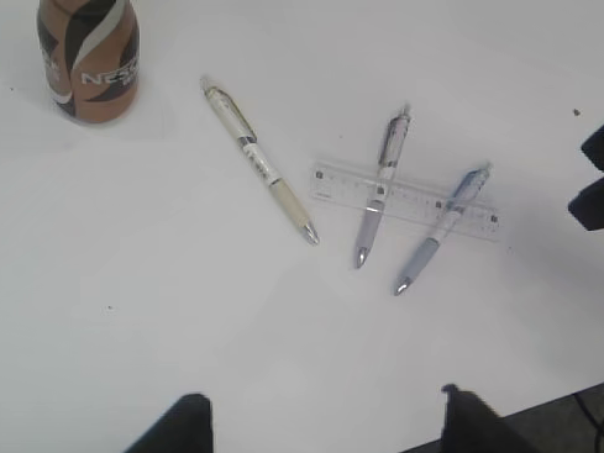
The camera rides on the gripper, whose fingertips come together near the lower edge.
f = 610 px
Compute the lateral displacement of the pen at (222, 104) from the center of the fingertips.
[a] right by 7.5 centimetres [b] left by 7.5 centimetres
b

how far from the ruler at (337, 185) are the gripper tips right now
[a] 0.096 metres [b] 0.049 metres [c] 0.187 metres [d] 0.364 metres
d

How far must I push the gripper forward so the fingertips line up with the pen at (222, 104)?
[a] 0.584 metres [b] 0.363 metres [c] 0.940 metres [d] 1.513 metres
b

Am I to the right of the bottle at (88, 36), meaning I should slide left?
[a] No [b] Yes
b

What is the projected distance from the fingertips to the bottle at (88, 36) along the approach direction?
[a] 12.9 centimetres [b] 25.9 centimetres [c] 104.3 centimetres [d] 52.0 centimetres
b

